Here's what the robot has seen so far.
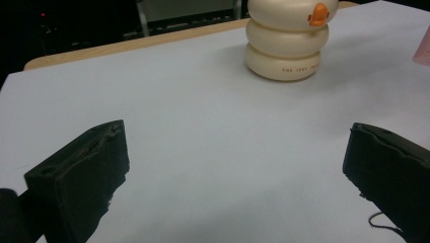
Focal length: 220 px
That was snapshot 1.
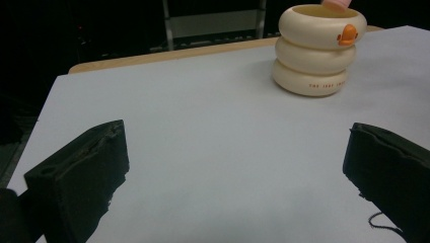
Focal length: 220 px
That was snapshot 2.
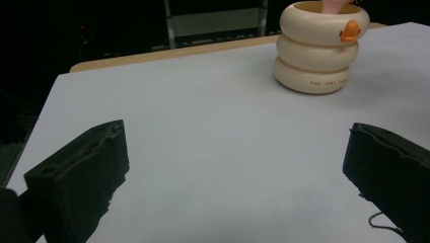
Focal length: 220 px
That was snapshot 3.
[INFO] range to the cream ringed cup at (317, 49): 25 cm
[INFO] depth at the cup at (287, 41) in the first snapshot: 25 cm
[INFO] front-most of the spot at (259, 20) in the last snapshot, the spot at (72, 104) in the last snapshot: the spot at (72, 104) in the last snapshot
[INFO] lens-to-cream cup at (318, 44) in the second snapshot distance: 25 cm
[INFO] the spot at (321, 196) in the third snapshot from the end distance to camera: 17 cm
